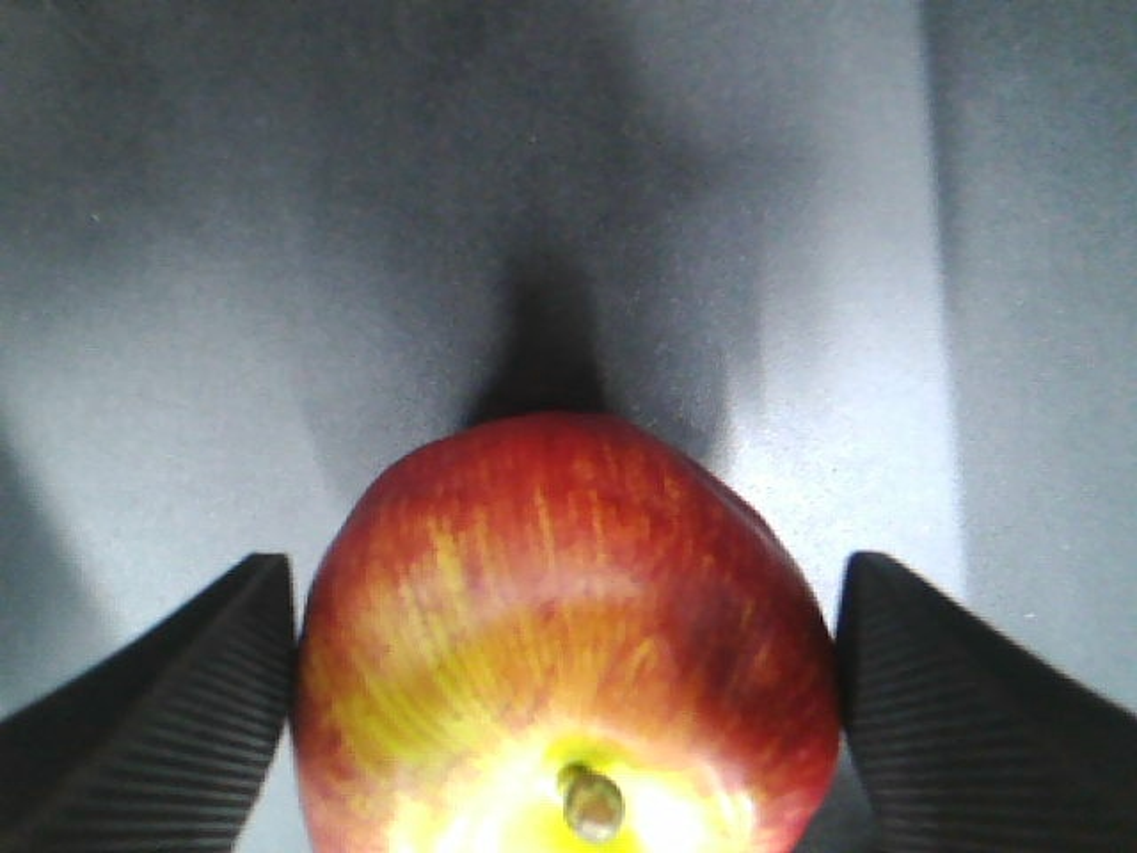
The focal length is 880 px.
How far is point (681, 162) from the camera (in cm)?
15.5
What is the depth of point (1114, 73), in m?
0.15
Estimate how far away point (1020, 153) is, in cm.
15.2
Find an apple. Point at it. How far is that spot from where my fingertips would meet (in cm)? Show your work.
Where the fingertips would meet: at (564, 623), depth ~ 12.0 cm
Apple: at (565, 649), depth ~ 9.6 cm
Forward = object depth - fingertip depth = 9.6 - 12.0 = -2.4 cm
Right of the fingertips ~ 0.0 cm
Down from the fingertips ~ -0.3 cm
Total distance = sqrt(forward**2 + right**2 + down**2) = sqrt((-2.4)**2 + 0.0**2 + (-0.3)**2) = 2.4 cm
